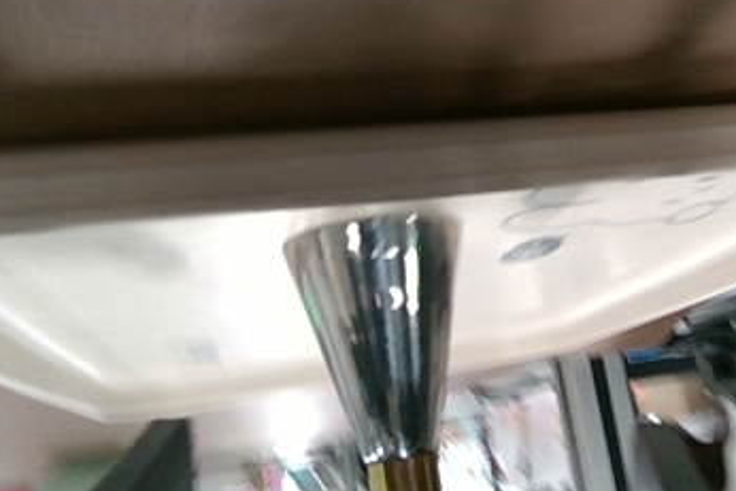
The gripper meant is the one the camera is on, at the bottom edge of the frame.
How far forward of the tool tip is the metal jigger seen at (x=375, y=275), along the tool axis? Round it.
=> About 1 centimeter along the axis.
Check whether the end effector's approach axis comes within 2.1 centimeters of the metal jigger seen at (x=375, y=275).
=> no
